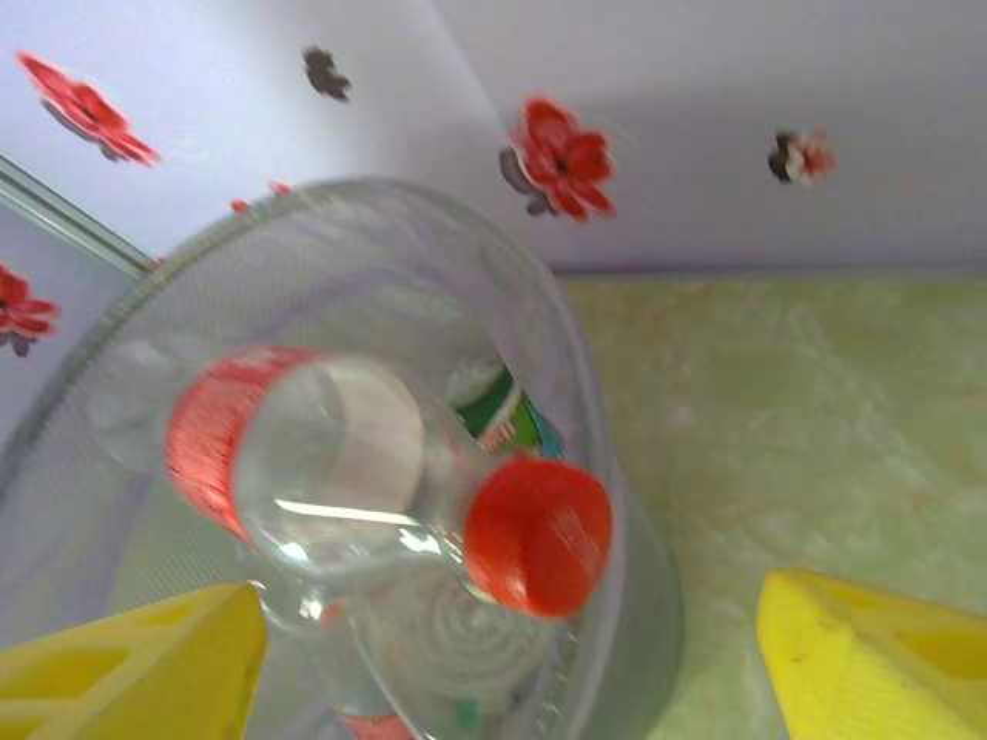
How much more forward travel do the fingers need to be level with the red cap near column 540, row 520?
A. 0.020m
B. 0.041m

A

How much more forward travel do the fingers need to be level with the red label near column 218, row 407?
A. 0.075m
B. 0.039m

A

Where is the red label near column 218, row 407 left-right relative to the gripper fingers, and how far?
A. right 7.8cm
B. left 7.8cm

B

